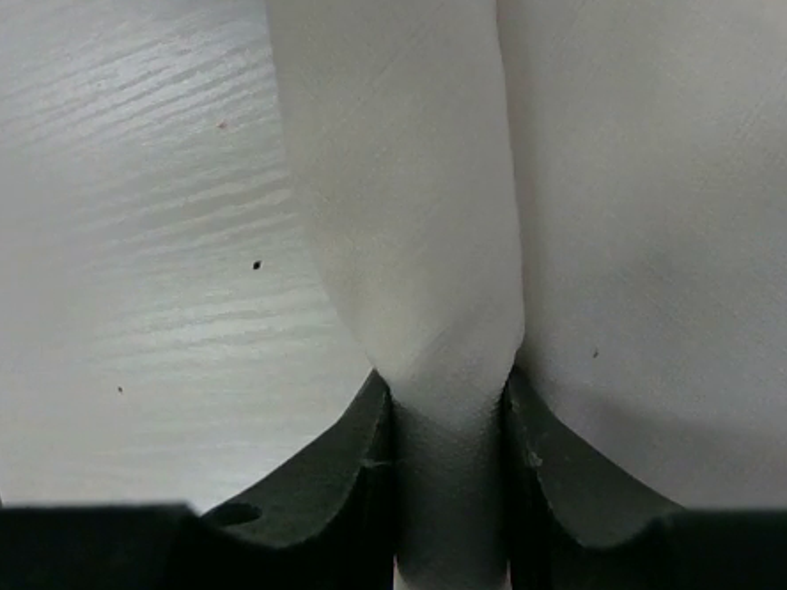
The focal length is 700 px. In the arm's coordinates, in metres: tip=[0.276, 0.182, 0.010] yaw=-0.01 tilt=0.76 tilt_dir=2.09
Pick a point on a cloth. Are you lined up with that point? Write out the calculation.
Cloth: at (592, 130)
Where the gripper would land if lowered straight down: (452, 387)
Offset right in the image ~ 0.026 m
Offset up in the image ~ 0.053 m
Image right, in the arm's axes = (cos(yaw), sin(yaw)) = (cos(-0.01), sin(-0.01)) = (1.000, -0.010)
Image up, in the arm's axes = (-sin(yaw), cos(yaw)) = (0.010, 1.000)
Move = offset right * image right + offset up * image up = 0.026 * (1.000, -0.010) + 0.053 * (0.010, 1.000) = (0.027, 0.053) m
New position = tip + move = (0.276, 0.182) + (0.027, 0.053) = (0.303, 0.235) m
Distance to move = sqrt(0.027**2 + 0.053**2) = 0.059 m
Lined up (within 0.02 m)? 0.059 >= 0.02, so no
